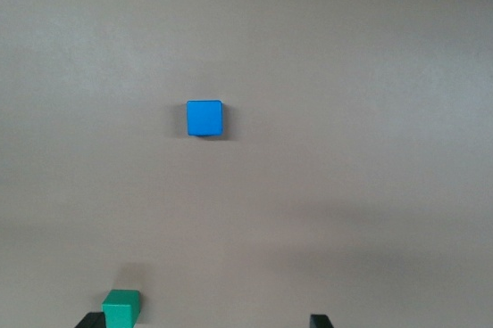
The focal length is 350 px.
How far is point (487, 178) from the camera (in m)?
0.572
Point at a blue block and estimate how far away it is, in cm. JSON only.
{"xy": [203, 111], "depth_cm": 49.7}
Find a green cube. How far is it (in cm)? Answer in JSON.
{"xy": [121, 305], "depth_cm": 56.7}
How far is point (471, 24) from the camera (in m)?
0.518
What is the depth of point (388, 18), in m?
0.515
